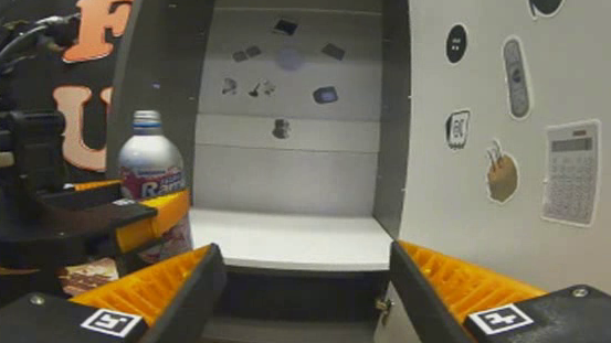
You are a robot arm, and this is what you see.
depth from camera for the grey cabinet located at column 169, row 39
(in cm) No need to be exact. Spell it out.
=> fifty-three centimetres
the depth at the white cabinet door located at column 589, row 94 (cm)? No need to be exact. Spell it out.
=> twelve centimetres
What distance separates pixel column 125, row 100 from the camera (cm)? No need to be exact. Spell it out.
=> forty-two centimetres
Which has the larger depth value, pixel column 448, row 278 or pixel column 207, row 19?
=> pixel column 207, row 19
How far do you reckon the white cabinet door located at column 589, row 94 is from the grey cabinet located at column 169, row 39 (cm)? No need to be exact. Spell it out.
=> fifty-nine centimetres
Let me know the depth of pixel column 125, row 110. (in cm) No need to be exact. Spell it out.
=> forty-three centimetres
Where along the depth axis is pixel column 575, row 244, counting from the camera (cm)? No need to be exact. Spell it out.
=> thirteen centimetres
